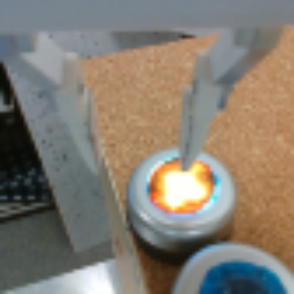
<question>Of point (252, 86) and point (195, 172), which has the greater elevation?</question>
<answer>Point (195, 172).</answer>
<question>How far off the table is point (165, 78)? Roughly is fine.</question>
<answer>0 centimeters.</answer>
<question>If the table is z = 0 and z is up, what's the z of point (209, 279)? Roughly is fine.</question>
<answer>4 centimeters.</answer>
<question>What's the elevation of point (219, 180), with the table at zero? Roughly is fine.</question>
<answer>4 centimeters.</answer>
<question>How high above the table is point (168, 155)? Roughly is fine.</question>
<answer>4 centimeters.</answer>
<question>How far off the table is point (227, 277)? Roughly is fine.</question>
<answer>4 centimeters.</answer>
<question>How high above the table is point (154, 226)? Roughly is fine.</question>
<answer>3 centimeters.</answer>
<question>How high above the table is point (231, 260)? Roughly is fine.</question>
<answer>4 centimeters.</answer>
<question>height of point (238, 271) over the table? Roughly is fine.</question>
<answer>4 centimeters.</answer>
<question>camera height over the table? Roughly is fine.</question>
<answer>22 centimeters.</answer>
